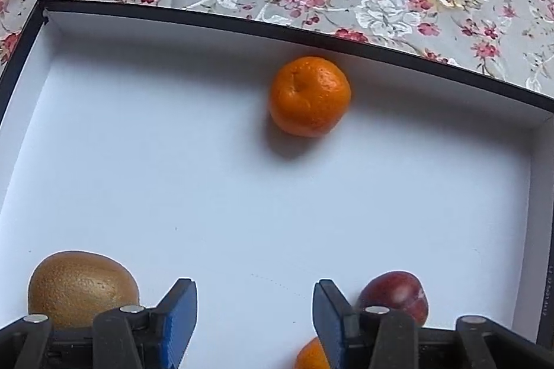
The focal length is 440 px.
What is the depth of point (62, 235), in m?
0.235
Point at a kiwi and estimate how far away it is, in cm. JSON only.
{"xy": [74, 285], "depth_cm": 18.7}
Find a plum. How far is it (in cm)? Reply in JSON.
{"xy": [397, 291], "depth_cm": 19.5}
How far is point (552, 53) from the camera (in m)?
0.262
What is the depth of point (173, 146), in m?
0.245
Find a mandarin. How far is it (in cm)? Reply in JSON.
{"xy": [308, 100], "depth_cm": 21.5}
